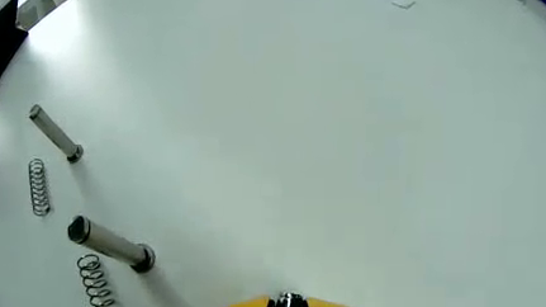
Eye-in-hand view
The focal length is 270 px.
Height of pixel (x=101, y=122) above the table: 0 millimeters
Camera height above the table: 137 millimeters
